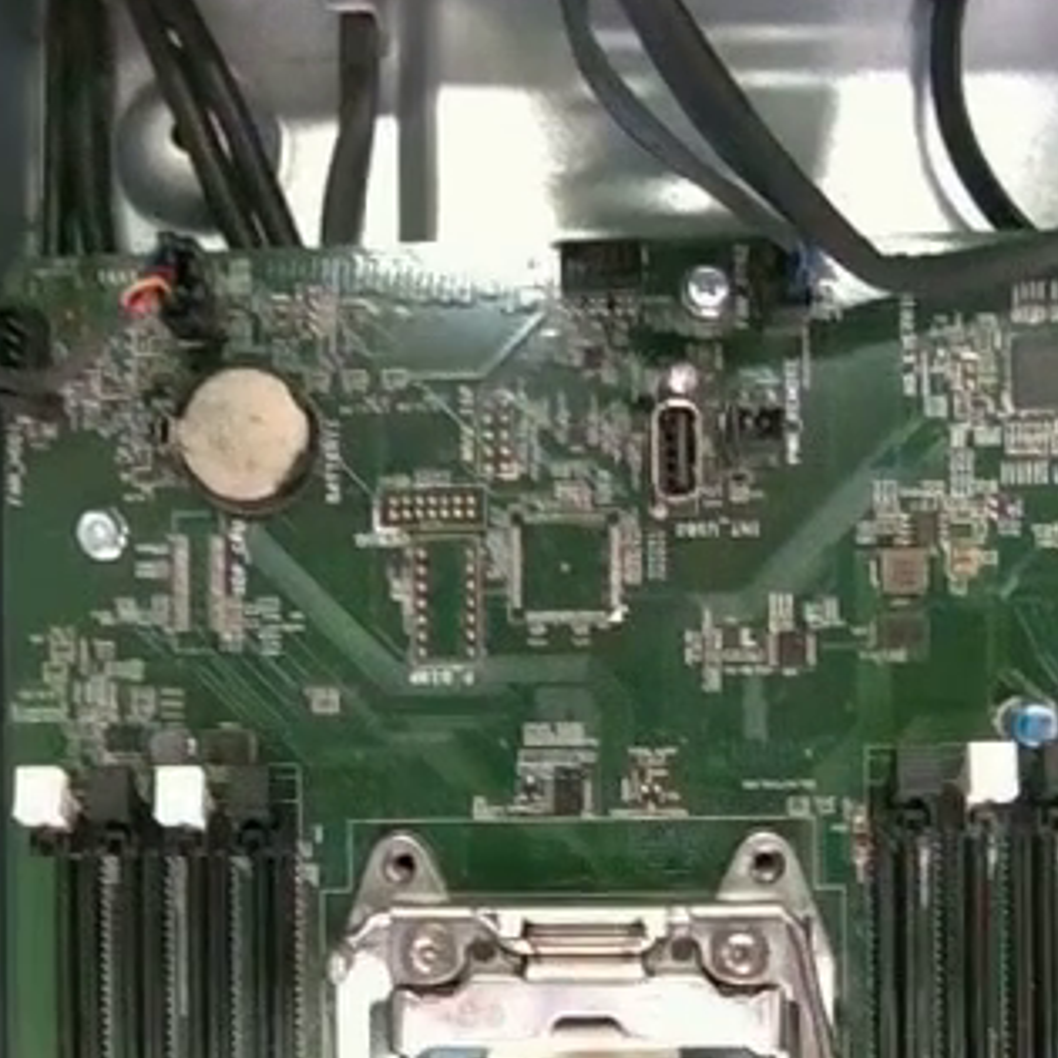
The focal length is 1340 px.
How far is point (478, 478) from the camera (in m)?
0.206
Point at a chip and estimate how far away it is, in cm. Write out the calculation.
Pixel: (1052, 384)
Endpoints: (1049, 327), (1049, 411)
Size in pixels = 411 − 327 = 84 px
Physical size ≈ 1.3 cm
Distance from the camera = focal length × physical size / size in pixels = 1340 × 1.3 / 84 = 20.7 cm
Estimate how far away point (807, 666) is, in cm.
20.3
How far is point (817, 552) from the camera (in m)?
0.204
